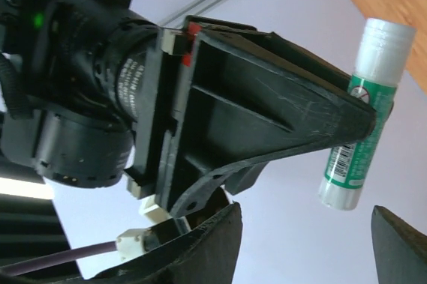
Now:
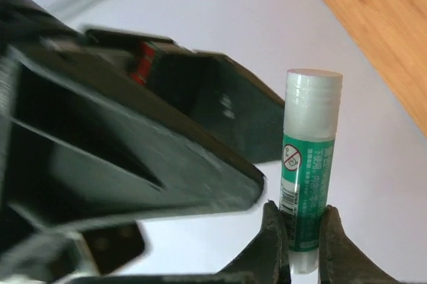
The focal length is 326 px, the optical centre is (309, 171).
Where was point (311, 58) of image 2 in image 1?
hidden
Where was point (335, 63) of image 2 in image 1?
hidden
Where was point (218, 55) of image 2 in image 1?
moved
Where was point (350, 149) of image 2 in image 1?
[397, 170]
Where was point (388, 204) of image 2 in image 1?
out of view
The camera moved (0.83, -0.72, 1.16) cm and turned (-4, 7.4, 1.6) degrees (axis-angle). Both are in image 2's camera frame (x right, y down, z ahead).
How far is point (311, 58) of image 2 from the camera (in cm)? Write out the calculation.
Same point in image 1: hidden, so can't triangulate
Depth by eye ≈ 76.3 cm
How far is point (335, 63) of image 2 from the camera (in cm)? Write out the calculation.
Same point in image 1: hidden, so can't triangulate
Depth by eye ≈ 75.9 cm
